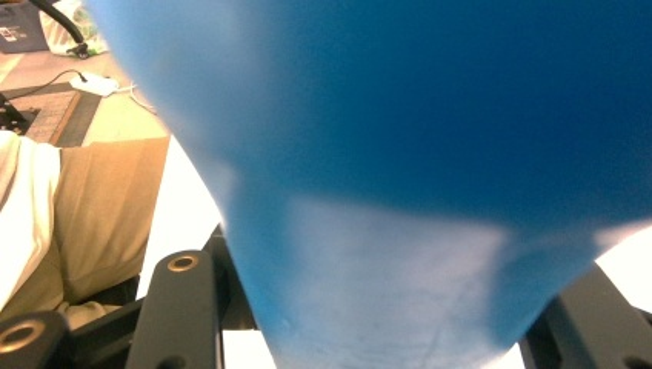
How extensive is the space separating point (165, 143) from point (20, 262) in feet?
0.61

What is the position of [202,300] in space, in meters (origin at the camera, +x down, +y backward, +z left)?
(0.022, -0.062, 0.023)

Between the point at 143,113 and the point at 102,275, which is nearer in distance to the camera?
the point at 102,275

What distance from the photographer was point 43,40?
1808mm

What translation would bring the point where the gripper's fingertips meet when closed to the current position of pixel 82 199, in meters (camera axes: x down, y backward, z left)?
(0.010, -0.235, 0.263)

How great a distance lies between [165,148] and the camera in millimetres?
408

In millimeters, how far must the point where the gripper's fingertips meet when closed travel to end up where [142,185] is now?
339

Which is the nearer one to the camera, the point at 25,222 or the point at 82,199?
the point at 25,222

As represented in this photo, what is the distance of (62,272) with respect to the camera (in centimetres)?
34.7

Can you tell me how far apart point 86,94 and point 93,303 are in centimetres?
158.9

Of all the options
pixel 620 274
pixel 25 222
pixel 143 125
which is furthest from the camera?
pixel 143 125

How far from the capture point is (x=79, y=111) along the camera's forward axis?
145.3 centimetres

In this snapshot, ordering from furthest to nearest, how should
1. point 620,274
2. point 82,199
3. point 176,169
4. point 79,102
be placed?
point 79,102, point 82,199, point 176,169, point 620,274

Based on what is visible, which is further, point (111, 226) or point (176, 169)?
point (111, 226)

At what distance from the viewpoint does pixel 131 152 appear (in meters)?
0.39

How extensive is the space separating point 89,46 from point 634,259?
2.23m

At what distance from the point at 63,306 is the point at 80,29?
197.4 cm

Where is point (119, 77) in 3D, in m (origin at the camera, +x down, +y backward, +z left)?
(-0.515, -1.608, 1.000)

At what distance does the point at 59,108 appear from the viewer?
4.747 ft

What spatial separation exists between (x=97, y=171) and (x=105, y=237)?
72mm

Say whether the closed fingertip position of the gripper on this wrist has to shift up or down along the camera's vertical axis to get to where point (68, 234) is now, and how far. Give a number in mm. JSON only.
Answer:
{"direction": "down", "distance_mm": 46}

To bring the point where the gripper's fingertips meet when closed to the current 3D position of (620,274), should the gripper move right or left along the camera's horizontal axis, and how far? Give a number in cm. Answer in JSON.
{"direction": "right", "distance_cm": 14.1}

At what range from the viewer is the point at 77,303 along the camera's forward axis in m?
0.38

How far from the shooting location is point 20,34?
1.78m

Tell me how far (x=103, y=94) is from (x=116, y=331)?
1801mm

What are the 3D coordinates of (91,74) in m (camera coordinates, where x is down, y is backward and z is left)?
(-0.531, -1.611, 1.138)

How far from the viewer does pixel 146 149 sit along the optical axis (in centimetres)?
39.9
